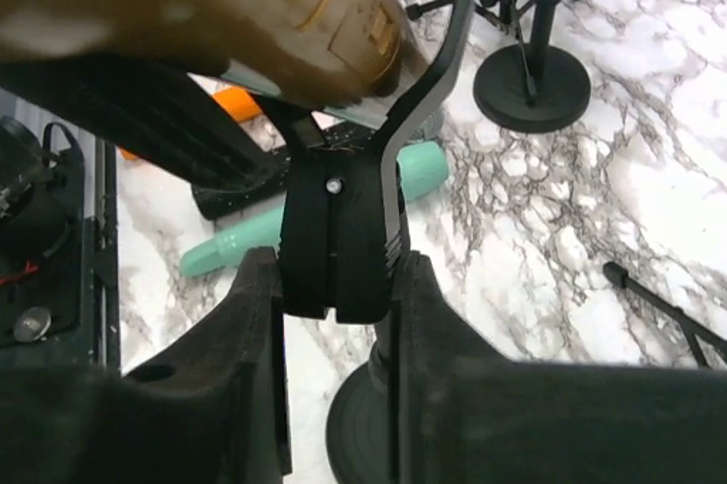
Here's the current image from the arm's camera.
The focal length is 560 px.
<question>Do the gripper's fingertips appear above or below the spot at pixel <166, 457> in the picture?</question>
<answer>above</answer>
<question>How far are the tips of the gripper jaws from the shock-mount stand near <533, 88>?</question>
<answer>40.5 cm</answer>
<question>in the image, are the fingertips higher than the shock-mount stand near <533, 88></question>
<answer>no</answer>
